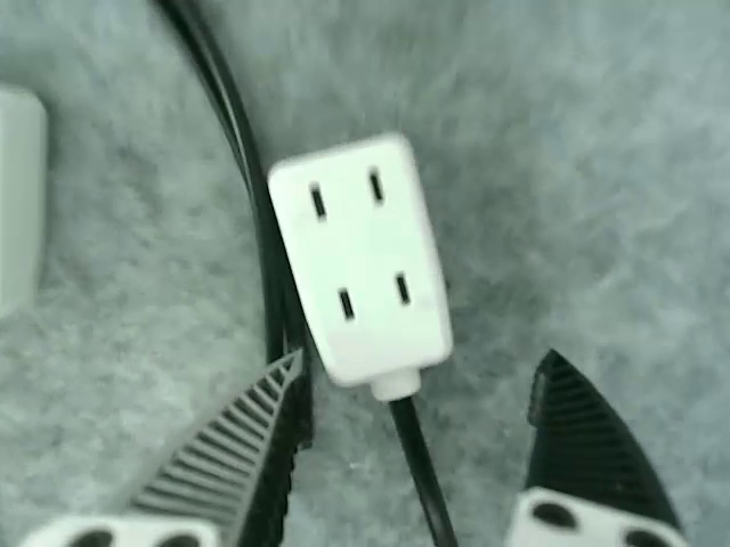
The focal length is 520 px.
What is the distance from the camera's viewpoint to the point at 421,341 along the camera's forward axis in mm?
105

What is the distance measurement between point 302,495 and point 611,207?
4.15 inches

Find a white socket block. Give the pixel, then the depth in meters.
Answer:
(362, 256), 0.101 meters

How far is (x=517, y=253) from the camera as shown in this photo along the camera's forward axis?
0.124 metres

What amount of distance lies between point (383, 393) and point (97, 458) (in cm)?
7.9

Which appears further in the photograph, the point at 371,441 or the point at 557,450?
the point at 371,441

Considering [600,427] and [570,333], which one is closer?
[600,427]

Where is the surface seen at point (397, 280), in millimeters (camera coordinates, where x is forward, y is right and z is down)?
(103, 9, 2)

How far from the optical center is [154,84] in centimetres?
11.2

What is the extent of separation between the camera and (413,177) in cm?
9.8

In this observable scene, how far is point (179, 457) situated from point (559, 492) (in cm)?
6.1

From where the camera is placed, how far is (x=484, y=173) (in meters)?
0.120

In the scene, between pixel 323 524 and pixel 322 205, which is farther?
pixel 323 524

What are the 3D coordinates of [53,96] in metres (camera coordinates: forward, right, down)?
(0.111, -0.064, -0.037)

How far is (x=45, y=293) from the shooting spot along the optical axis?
0.398 feet

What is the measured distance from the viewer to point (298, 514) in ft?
0.457

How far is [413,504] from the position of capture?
0.140 m

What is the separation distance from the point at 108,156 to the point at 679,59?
128 millimetres

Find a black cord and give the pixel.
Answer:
[238,147]
